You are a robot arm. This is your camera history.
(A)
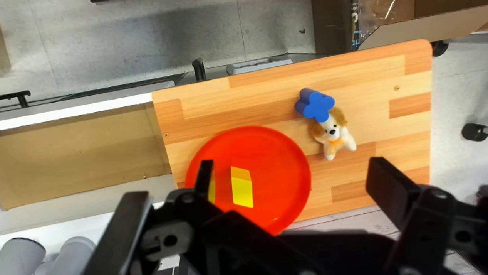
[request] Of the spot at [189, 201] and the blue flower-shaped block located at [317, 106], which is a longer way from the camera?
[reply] The blue flower-shaped block located at [317, 106], it's more distant.
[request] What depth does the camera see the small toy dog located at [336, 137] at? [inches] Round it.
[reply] Roughly 15 inches from the viewpoint.
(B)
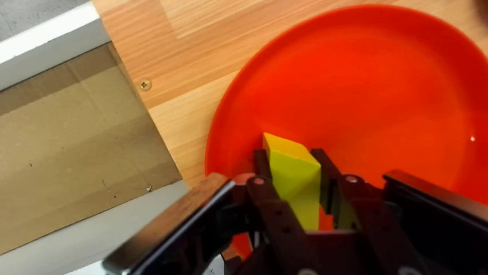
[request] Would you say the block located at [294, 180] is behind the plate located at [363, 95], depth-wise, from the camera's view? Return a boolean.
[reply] false
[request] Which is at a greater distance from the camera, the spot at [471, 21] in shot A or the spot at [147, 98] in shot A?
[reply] The spot at [471, 21] in shot A is more distant.
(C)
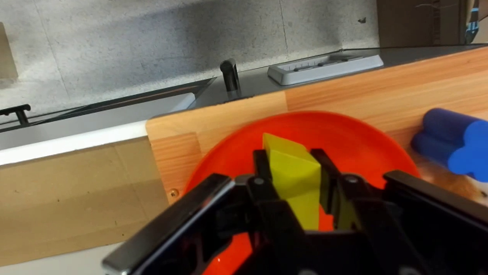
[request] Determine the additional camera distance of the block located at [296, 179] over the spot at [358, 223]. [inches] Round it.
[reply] by 2 inches
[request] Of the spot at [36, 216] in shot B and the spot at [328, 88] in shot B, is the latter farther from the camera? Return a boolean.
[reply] false
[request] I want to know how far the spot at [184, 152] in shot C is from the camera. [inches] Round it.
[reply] The depth is 9 inches.
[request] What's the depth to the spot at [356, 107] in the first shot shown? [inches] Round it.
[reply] Maybe 16 inches.
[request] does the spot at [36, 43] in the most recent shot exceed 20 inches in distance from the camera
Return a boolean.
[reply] true
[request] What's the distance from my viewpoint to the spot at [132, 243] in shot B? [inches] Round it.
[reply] About 3 inches from the camera.
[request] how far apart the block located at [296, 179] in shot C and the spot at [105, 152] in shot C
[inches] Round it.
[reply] My estimate is 9 inches.
